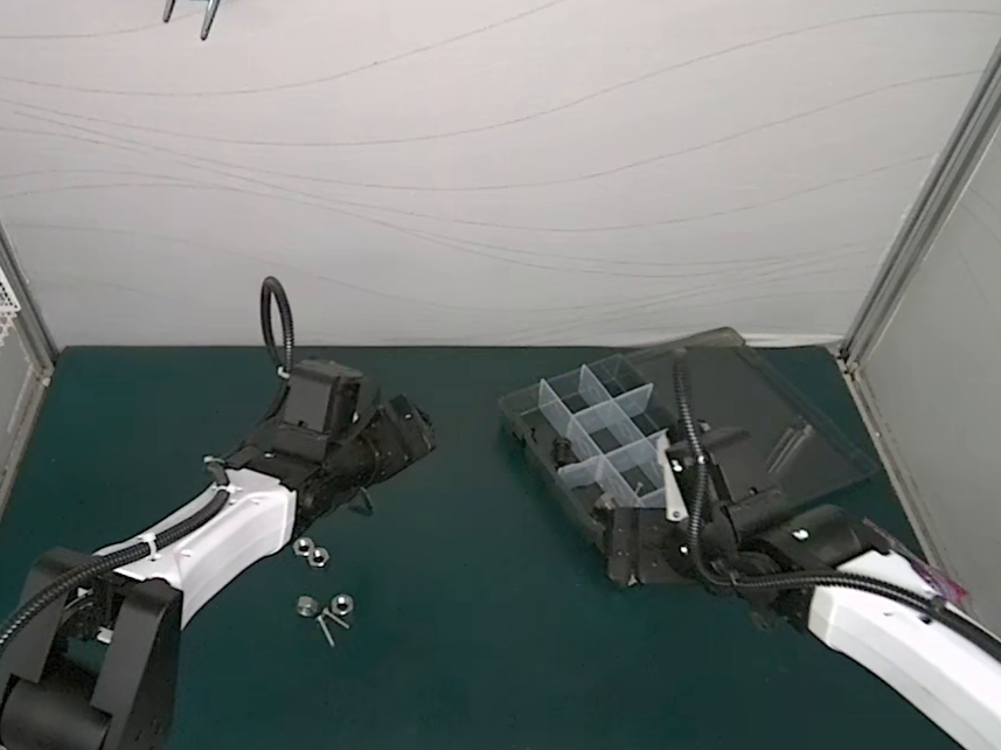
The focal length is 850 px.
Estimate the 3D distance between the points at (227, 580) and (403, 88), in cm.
61.0
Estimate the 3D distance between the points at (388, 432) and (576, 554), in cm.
32.6
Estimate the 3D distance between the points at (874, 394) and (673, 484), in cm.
78.1
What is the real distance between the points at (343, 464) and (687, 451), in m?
0.324
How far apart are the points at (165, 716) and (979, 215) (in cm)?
106.3
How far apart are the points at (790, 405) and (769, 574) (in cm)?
67.9
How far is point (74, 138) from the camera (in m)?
1.010
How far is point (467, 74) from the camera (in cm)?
94.3
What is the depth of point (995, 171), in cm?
99.8
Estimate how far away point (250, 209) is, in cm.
108.3
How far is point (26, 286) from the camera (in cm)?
117.0
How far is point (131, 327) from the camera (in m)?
1.238
